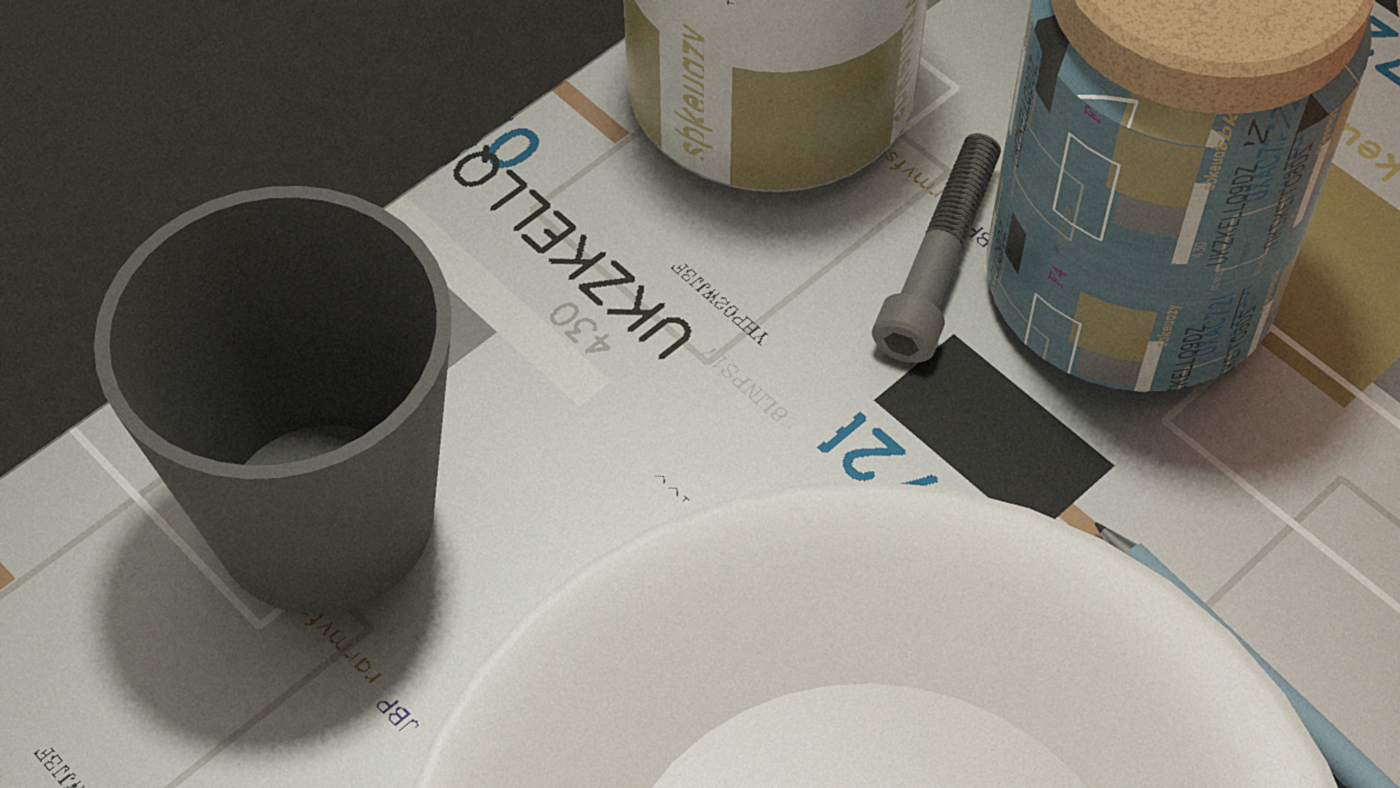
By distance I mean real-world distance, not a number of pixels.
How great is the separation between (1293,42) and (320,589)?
0.760 feet

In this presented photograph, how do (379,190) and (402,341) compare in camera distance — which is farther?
(379,190)

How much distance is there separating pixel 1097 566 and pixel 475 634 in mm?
137

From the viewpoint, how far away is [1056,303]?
1.732ft

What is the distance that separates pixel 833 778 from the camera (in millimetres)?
491

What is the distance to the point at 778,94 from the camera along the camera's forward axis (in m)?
0.545

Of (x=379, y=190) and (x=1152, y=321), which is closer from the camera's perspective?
(x=1152, y=321)

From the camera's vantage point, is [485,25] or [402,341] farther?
[485,25]

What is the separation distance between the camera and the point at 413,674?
1.669 ft

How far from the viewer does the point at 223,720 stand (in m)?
0.503

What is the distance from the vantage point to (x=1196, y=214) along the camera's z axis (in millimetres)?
485

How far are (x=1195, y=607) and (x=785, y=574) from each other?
0.088m

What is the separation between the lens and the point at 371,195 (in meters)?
1.099

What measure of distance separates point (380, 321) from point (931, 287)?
132 mm

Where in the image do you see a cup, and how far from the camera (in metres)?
(287, 379), 0.525 metres

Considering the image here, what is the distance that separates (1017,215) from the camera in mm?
523

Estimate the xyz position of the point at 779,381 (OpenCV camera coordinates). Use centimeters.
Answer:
(1.9, -0.3, 55.0)

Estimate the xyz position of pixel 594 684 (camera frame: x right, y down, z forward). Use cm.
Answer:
(-2.2, 6.1, 49.3)
